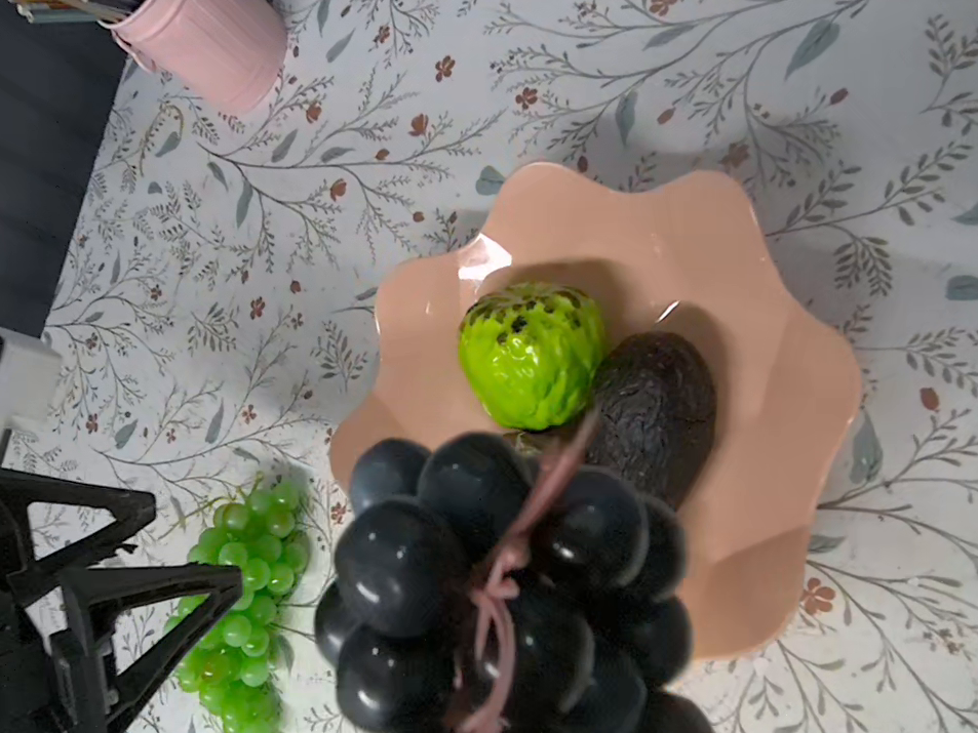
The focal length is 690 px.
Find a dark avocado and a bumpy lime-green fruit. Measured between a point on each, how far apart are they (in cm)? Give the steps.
Dark avocado: at (655, 401), depth ≈ 30.7 cm
Bumpy lime-green fruit: at (532, 329), depth ≈ 32.9 cm
Gap across the image ≈ 6.1 cm
Depth gap = 32.9 - 30.7 = 2.2 cm
Straight-line distance = √(gap across the image² + depth gap²) = √(6.1² + 2.2²) = 6.5 cm
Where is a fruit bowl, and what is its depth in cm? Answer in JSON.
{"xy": [662, 252], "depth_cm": 34.4}
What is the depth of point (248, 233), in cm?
56.0
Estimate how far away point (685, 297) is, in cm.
34.4
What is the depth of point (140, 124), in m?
0.668
